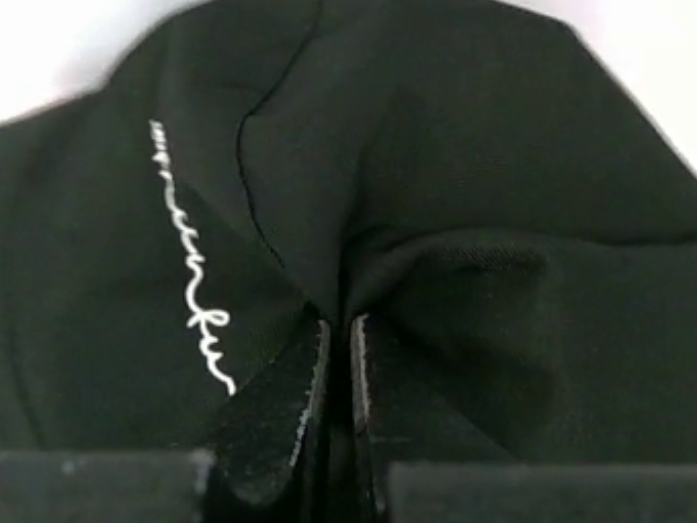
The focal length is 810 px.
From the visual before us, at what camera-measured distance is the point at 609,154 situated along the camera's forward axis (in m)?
0.189

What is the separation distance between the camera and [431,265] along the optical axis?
6.13 inches

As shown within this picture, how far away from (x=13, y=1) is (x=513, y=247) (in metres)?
0.171

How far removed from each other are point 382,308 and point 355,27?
0.068 meters

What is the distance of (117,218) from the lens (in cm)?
17.8

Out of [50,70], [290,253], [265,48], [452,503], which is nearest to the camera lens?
[452,503]

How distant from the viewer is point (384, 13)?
0.181m

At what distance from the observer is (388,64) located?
0.175m

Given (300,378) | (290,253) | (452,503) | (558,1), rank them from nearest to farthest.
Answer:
(452,503)
(300,378)
(290,253)
(558,1)

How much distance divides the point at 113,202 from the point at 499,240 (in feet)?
0.281

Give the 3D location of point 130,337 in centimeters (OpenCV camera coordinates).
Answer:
(-4.5, 1.6, 16.8)

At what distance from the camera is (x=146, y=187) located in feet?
0.586

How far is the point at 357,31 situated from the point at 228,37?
0.029 meters

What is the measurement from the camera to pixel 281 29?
0.177 meters

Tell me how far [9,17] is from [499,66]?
0.154 meters

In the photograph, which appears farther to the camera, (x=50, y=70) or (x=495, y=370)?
(x=50, y=70)

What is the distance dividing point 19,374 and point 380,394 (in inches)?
4.02

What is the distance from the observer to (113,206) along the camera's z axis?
0.180 m

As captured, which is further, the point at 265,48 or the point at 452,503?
the point at 265,48

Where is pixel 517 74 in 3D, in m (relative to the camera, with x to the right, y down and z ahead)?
(0.041, -0.045, 0.190)

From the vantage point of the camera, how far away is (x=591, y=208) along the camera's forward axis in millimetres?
180

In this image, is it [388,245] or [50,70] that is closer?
[388,245]

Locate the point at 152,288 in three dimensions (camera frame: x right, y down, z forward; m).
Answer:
(-0.041, 0.005, 0.170)
